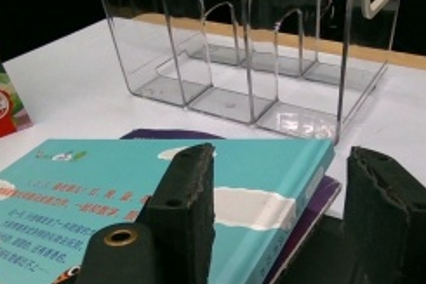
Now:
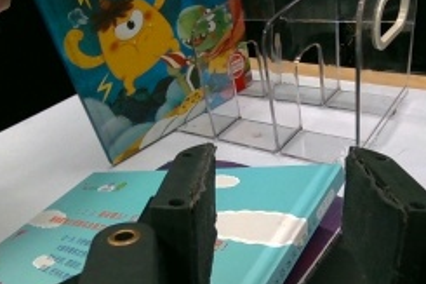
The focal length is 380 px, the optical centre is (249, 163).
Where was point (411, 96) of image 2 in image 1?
[390, 72]
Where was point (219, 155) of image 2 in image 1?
[189, 126]
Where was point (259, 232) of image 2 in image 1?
[241, 213]
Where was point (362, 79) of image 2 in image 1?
[348, 53]
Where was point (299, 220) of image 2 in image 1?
[287, 200]
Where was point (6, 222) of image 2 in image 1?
out of view
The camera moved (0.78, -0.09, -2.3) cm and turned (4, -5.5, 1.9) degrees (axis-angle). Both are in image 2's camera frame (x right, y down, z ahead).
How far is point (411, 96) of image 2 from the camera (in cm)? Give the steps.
Same point in image 1: (390, 72)
Lens distortion: small
With the camera's turn undone = (390, 72) rotated by (-4, 5.5, -1.9) degrees = (428, 91)
Shift in x = 428 - 411 = 17 px
Pixels from centre = 428 - 249 = 179 px
Depth = (focal length · move right - pixels from centre · move ahead) / shift = (380 · 0.78 - 179 · (-2.3)) / 17 = (296.4 - (-411.7)) / 17 = 708.1 / 17 = 41.7 cm
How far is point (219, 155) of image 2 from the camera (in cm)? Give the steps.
Same point in image 1: (189, 126)
Lens distortion: small
With the camera's turn undone = (189, 126) rotated by (-4, 5.5, -1.9) degrees = (225, 154)
Shift in x = 225 - 219 = 6 px, too small to triangulate
Estimated depth ≈ 38.2 cm
